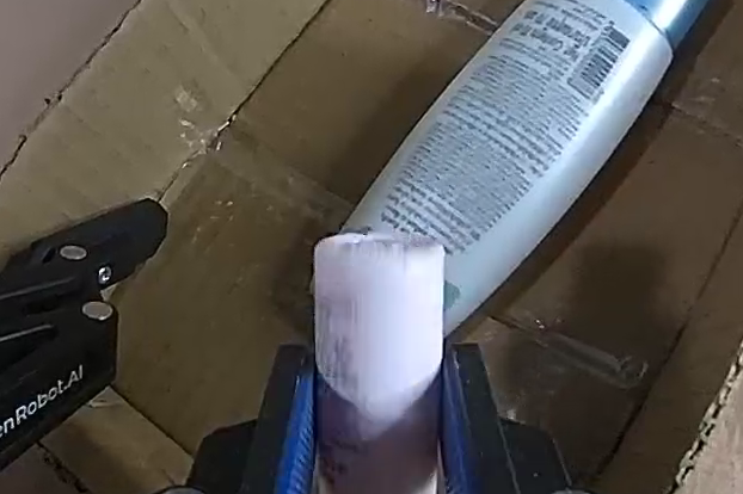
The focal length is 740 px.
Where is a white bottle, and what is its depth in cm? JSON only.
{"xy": [529, 115], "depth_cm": 18.8}
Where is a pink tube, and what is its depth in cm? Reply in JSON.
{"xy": [376, 353], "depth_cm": 11.0}
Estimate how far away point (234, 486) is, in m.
0.086
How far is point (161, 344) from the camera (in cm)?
21.2
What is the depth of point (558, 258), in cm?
20.2
